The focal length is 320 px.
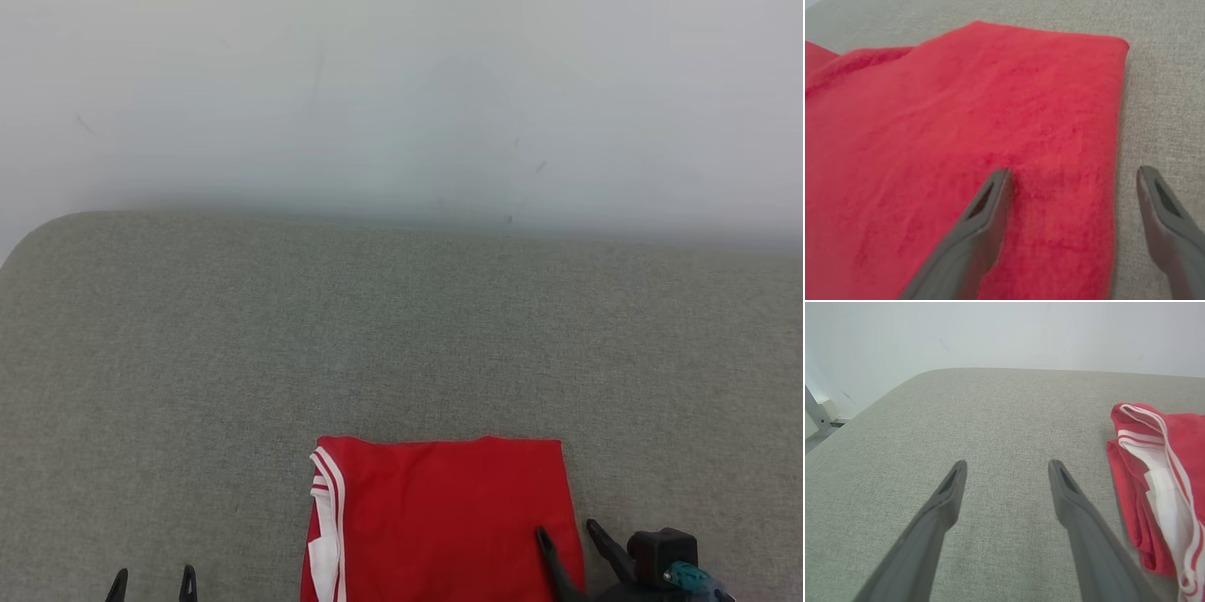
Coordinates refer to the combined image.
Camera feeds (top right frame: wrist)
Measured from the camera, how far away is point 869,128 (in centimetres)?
15.4

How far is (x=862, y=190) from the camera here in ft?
0.440

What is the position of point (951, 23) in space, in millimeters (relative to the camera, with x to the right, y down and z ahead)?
(-39, -97, 261)

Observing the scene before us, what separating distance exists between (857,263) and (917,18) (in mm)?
231

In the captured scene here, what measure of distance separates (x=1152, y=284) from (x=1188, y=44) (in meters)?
0.121

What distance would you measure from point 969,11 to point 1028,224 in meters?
0.214

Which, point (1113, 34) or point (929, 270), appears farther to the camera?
point (1113, 34)

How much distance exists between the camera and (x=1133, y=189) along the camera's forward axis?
4.29 inches

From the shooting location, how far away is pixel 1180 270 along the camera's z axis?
0.064 m

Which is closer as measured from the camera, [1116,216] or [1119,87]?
[1116,216]

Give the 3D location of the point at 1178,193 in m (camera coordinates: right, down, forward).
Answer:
(0.060, 0.015, 0.099)

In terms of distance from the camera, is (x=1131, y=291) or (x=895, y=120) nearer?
(x=1131, y=291)

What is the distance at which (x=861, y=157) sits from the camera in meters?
0.144

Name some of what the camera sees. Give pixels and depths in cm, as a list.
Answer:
- garment [901, 171]: 13.2 cm

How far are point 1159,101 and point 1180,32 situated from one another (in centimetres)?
5.4

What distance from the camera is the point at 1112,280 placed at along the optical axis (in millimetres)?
95

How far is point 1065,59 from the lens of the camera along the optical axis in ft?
0.462

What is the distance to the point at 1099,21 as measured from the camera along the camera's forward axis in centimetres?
18.9
